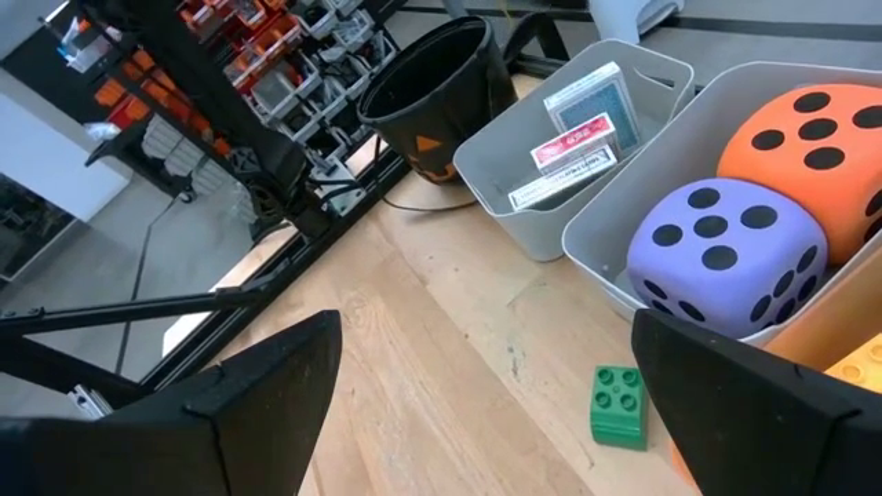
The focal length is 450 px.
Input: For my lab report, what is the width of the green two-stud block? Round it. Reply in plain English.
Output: My estimate is 3 centimetres.
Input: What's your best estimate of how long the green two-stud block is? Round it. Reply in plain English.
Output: Looks like 5 centimetres.
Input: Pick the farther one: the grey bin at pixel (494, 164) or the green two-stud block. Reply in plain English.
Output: the grey bin
